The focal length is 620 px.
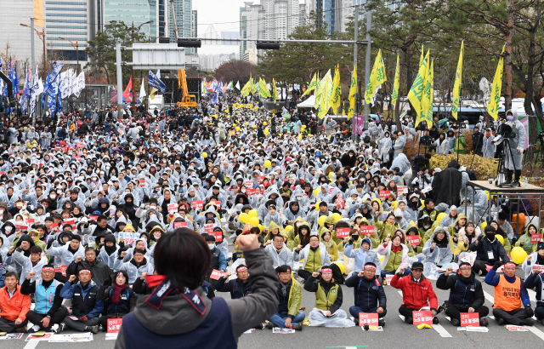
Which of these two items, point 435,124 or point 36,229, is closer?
point 36,229

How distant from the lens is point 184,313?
6.44 feet

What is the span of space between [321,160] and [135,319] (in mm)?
19132

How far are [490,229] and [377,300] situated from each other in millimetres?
3236

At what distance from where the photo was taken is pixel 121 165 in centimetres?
1970

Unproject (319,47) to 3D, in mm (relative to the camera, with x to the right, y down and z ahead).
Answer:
(3867, -10418, 50812)

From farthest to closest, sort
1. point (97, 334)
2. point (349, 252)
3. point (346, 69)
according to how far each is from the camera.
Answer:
1. point (346, 69)
2. point (349, 252)
3. point (97, 334)

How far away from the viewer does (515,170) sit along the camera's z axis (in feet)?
40.4

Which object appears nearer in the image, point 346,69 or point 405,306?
point 405,306

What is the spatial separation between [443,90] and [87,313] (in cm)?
3064

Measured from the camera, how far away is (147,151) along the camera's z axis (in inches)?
877

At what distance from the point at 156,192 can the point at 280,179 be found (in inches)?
148

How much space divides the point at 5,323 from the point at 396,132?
1578cm

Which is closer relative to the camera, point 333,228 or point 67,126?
point 333,228

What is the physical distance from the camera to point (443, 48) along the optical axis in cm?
3028

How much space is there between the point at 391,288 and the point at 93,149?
1587cm

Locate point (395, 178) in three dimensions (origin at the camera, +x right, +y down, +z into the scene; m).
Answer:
(3.40, 0.11, 17.03)

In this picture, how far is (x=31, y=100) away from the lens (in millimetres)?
26328

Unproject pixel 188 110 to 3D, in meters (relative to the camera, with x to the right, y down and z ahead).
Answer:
(-6.04, -4.63, 44.69)

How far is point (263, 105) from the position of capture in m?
66.1

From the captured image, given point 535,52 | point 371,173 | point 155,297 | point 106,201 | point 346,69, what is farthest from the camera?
point 346,69

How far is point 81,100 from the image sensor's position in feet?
163

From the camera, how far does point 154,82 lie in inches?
1416
